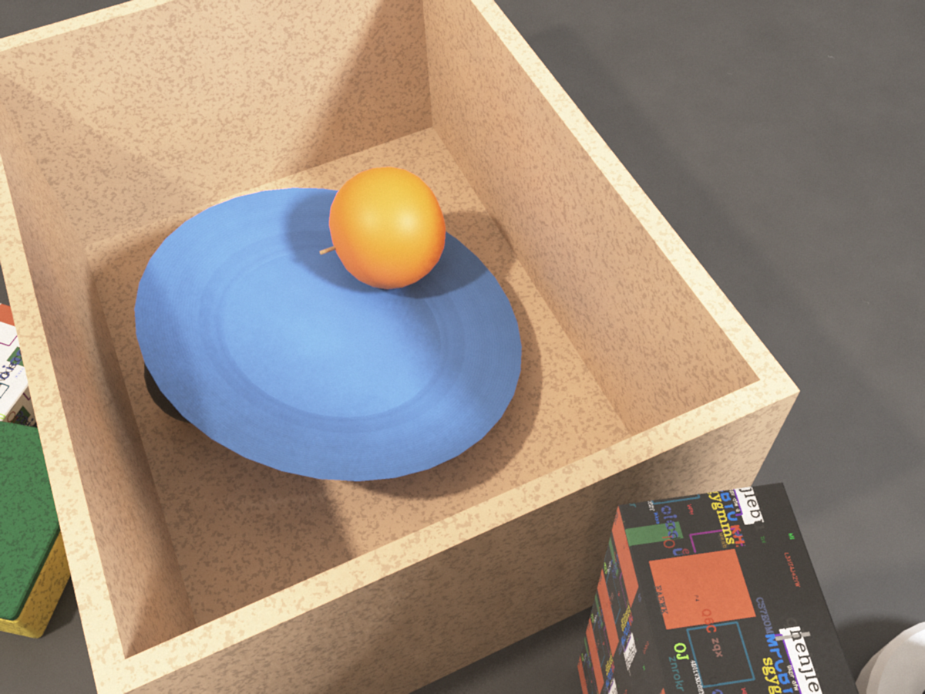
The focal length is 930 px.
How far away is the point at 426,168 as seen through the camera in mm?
706

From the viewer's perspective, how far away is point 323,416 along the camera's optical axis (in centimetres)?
52.5

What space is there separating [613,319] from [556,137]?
0.350ft

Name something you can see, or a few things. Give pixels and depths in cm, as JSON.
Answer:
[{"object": "plate", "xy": [322, 343], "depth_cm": 56.1}]

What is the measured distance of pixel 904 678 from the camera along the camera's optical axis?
1.496 feet

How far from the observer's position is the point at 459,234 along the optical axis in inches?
26.30

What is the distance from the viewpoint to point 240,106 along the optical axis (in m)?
0.638

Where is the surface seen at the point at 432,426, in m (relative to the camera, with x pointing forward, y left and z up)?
(0.532, 0.017, -0.046)

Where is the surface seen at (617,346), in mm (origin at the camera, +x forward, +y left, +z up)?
(538, -90, 0)

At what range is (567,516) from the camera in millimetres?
389

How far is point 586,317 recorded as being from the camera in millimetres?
567

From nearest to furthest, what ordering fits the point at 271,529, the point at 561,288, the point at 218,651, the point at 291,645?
the point at 218,651, the point at 291,645, the point at 271,529, the point at 561,288

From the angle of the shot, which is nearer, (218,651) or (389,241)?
(218,651)

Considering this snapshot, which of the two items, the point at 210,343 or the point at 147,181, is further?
the point at 147,181

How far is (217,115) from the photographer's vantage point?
0.636 m

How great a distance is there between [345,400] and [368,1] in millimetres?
274

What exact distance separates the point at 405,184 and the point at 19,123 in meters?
0.247

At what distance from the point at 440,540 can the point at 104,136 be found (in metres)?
0.400
